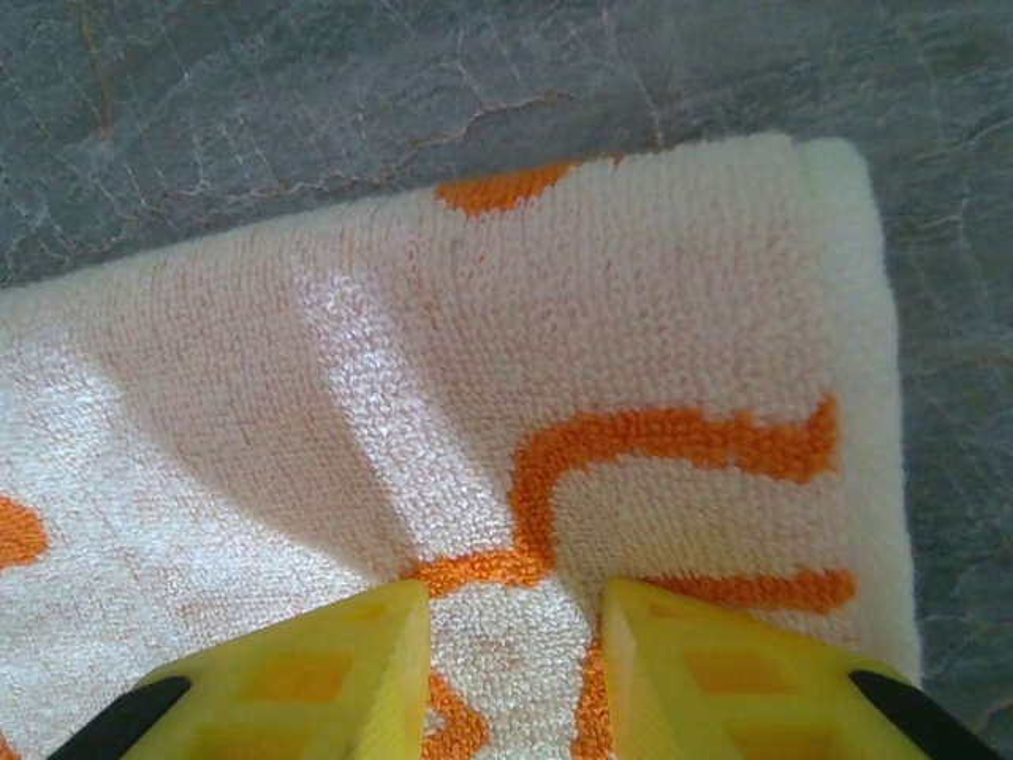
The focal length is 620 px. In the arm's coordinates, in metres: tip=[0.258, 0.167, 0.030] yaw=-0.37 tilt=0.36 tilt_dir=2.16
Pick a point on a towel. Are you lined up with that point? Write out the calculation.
Towel: pixel (523, 388)
Going straight down, the gripper lands at: (516, 604)
Gap right in the picture ≈ 0.001 m
Gap up in the picture ≈ 0.034 m
Picture right, in the arm's axes = (cos(yaw), sin(yaw)) = (cos(-0.37), sin(-0.37)) = (0.932, -0.362)
Picture up, in the arm's axes = (-sin(yaw), cos(yaw)) = (0.362, 0.932)
Move = gap right × picture right + gap up × picture up = 0.001 × (0.932, -0.362) + 0.034 × (0.362, 0.932) = (0.013, 0.031) m
Target = tip + move = (0.258, 0.167) + (0.013, 0.031) = (0.271, 0.198) m
Distance to move = √(0.013² + 0.031²) = 0.034 m
Lined up (within 0.02 m)? 0.034 ≥ 0.02, so no
